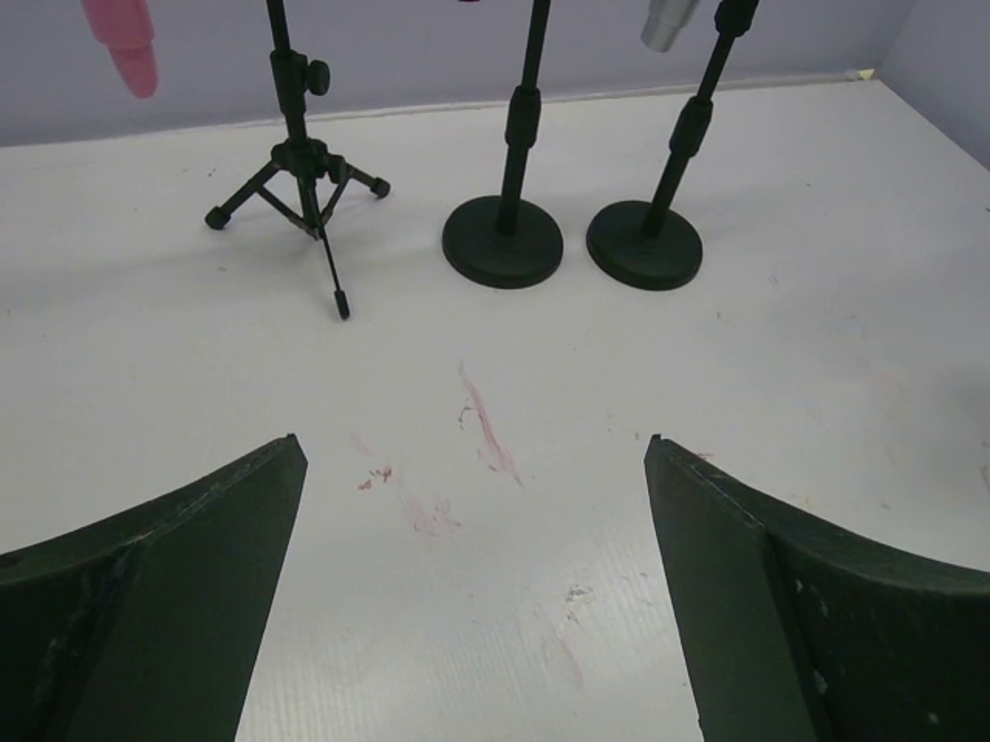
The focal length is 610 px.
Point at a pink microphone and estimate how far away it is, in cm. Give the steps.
Position in the image: (121, 27)
Edges: (109, 51), (153, 34)
Apparent size = sqrt((153 - 109)^2 + (51 - 34)^2) = 47 px
Actual size: about 2.7 cm
Distance = focal length * actual size / apparent size = 610 * 2.7 / 47 = 35.0 cm
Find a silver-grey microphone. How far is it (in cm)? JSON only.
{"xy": [661, 42], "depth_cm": 43.8}
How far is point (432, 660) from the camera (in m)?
0.348
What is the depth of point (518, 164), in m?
0.480
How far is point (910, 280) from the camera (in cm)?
59.5
